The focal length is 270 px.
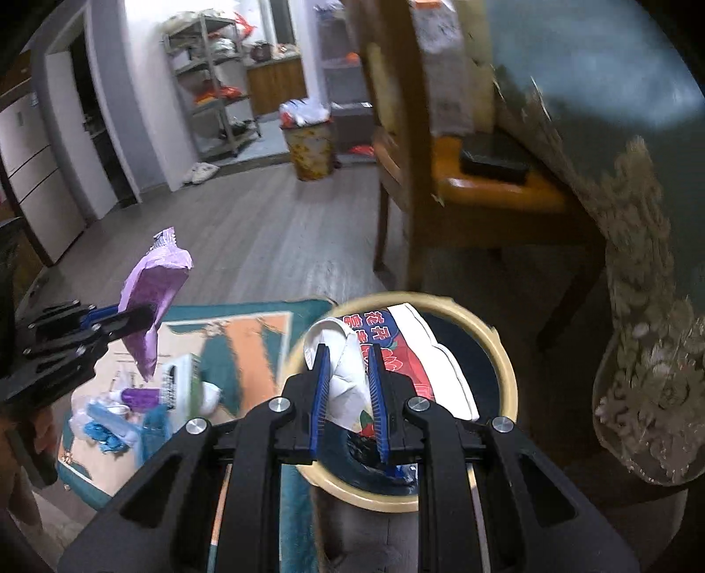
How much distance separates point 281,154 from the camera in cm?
161.7

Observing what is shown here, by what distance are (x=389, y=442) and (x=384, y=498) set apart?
0.20 meters

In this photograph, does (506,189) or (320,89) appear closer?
(506,189)

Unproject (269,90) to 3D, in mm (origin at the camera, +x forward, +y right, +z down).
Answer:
(2439, -927, -2318)

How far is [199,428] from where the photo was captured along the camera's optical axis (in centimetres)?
6.3

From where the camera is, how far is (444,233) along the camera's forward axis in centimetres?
28.4

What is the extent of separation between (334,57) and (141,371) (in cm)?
139.0

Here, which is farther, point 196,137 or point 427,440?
point 196,137

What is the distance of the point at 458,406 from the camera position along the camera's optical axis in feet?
0.41

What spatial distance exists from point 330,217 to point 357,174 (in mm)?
392

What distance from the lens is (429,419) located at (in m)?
0.07

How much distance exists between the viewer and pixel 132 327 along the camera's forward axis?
146 millimetres

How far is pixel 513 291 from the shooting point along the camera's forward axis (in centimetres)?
65.2

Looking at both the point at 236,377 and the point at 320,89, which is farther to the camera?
the point at 320,89

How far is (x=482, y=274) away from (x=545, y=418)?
0.43 m

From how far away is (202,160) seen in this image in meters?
1.79

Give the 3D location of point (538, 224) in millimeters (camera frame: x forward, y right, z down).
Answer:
(250, 217, -74)

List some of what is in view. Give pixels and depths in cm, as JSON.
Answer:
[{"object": "crumpled white wrapper", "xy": [348, 374], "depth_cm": 12.1}, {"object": "round bin", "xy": [506, 366], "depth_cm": 25.8}]
